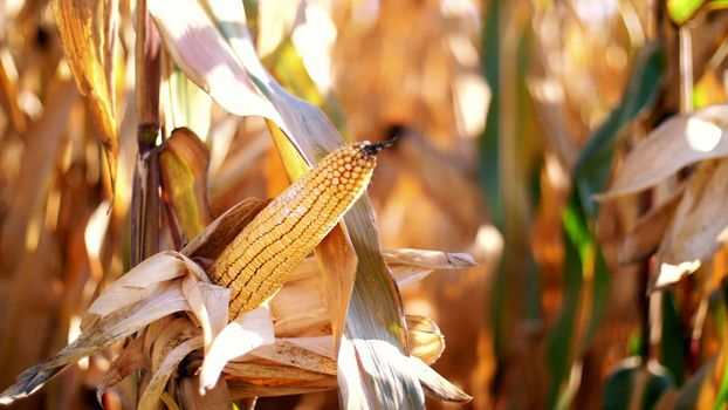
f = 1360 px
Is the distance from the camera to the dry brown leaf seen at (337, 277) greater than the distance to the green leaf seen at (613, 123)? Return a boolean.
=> False
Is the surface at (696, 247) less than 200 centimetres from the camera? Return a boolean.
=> True
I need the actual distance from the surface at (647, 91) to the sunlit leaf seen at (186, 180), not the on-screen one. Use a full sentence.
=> Going straight from the surface at (647, 91) to the sunlit leaf seen at (186, 180) covers 54.7 centimetres.
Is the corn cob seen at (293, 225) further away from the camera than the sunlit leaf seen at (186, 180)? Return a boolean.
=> False
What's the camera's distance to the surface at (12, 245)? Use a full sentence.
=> From where the picture was taken, the surface at (12, 245) is about 144.0 centimetres away.
